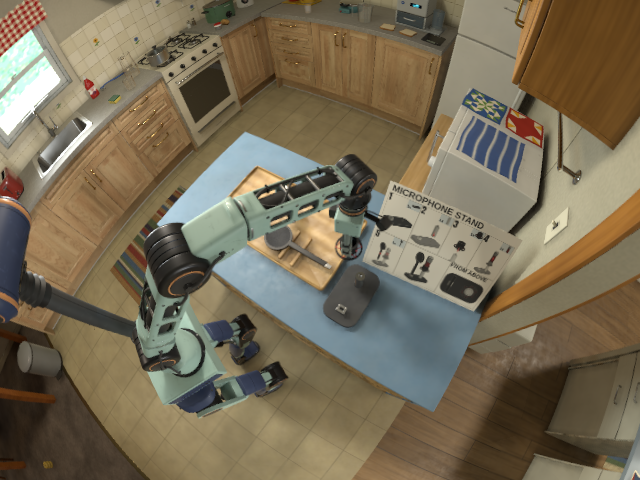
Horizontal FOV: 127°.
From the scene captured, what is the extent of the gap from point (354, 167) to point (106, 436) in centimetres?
240.4

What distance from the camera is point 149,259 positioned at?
372mm

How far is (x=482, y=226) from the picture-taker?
715mm

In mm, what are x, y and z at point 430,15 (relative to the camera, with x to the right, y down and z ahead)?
(829, -1684, 1601)

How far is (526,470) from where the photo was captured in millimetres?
1125

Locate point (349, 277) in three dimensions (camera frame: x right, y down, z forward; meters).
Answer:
(0.095, 0.120, 0.920)

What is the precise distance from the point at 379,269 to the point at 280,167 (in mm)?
580

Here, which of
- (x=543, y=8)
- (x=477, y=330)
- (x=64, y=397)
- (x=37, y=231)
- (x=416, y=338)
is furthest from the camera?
(x=64, y=397)

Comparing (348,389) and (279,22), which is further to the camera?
(279,22)

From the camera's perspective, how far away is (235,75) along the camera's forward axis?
2.297m

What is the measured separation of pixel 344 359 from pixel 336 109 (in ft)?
7.816

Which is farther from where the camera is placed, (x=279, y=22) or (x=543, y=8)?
(x=279, y=22)

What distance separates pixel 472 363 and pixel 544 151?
4.242 ft

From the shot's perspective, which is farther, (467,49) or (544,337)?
(544,337)

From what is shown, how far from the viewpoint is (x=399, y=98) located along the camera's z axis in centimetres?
211.2

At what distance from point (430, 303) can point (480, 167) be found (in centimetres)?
48.0

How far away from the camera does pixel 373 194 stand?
3.539 ft

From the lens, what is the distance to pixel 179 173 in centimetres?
234.0

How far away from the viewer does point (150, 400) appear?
150.2cm

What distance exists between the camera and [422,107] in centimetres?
204.9

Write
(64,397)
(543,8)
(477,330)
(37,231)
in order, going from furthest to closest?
(64,397), (37,231), (477,330), (543,8)

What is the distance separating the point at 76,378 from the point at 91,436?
1.583 feet

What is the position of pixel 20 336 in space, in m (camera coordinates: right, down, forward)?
(-2.873, 0.926, 1.586)
